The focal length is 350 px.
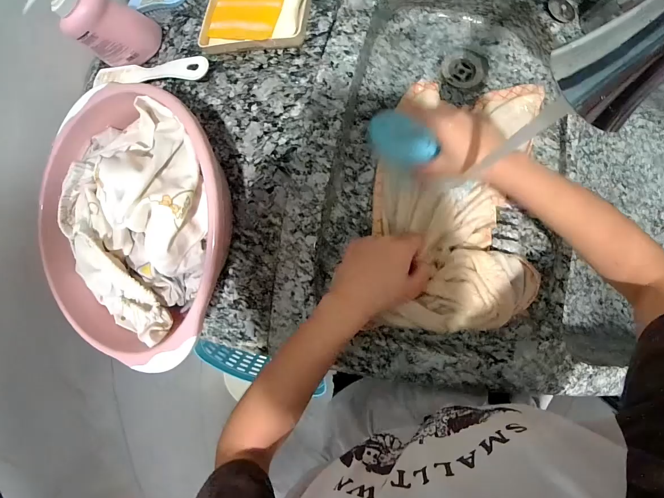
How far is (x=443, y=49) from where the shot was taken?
41.3 cm

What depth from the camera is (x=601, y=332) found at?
0.492 meters

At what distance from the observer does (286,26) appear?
32.4 centimetres

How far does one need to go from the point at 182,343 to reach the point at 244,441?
110 mm

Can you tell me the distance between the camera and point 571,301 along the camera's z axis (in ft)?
1.692

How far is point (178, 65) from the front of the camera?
0.331 m

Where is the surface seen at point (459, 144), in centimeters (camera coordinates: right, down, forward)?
(12.9, -10.9, 33.4)

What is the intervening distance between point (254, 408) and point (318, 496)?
111 millimetres

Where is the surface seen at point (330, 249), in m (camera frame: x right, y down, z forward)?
(-0.002, 0.000, 0.405)

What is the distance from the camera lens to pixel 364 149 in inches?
16.37

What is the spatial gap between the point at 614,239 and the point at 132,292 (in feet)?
1.510

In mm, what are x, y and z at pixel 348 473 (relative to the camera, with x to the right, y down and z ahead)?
(4, 181, 241)

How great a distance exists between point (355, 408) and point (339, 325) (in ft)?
0.661

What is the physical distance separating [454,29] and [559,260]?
35.2 cm

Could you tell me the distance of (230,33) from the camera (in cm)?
32.9

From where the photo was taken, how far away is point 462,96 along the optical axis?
1.351 ft

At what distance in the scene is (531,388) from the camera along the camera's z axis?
356mm

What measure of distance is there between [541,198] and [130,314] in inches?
16.95
